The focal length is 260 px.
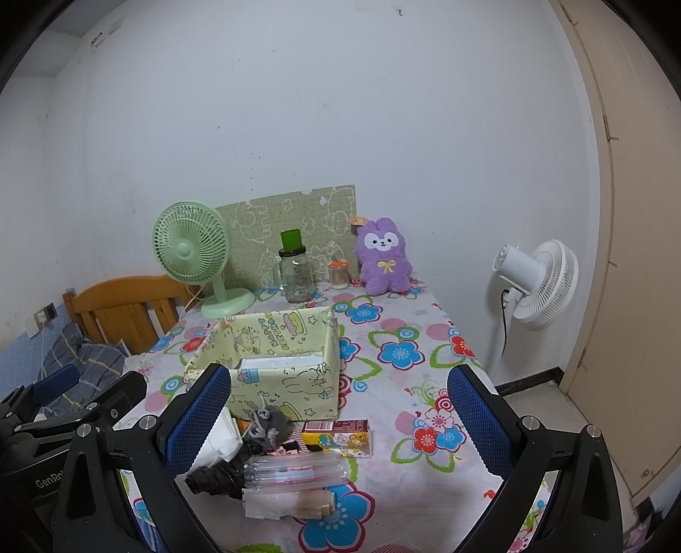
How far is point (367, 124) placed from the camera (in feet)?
2.091

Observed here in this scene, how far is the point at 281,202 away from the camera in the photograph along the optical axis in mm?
730

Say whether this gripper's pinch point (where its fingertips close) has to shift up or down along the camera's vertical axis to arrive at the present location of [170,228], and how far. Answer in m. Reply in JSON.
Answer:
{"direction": "up", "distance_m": 0.189}

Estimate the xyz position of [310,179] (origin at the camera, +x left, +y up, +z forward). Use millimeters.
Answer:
(80, 323, 703)

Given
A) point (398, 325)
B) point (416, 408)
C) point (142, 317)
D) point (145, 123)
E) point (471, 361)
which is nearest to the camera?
point (416, 408)

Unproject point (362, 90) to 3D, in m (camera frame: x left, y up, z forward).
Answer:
(-0.069, 0.584, 0.594)

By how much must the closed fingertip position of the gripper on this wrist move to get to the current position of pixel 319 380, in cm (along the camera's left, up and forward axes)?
(2.3, -6.5, 15.9)

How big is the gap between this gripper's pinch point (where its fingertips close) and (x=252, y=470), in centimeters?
19.9

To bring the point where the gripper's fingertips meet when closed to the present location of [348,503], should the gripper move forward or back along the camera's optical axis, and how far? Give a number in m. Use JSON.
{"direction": "forward", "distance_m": 0.076}

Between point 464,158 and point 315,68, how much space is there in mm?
529

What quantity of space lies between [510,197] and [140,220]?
1.295 meters

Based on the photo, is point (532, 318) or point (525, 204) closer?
point (532, 318)

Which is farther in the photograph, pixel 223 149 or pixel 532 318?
pixel 223 149

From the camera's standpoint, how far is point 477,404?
7.9 centimetres

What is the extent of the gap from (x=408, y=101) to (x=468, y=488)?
2.867 feet

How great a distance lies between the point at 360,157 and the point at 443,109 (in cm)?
31.4

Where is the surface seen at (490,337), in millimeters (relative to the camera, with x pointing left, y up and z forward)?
(-606, -184, 906)

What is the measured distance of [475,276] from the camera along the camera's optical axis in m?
0.810

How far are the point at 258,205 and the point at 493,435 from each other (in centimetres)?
78.9

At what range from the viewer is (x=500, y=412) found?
69 millimetres

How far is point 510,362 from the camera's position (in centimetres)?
97.0

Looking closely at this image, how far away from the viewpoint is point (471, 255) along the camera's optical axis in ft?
2.570

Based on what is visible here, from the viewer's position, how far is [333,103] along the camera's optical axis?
2.006 feet

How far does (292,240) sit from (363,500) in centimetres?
57.1

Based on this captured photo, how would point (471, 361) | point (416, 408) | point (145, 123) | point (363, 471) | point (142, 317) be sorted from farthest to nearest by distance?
point (142, 317)
point (145, 123)
point (471, 361)
point (416, 408)
point (363, 471)

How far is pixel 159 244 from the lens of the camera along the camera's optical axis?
543 mm
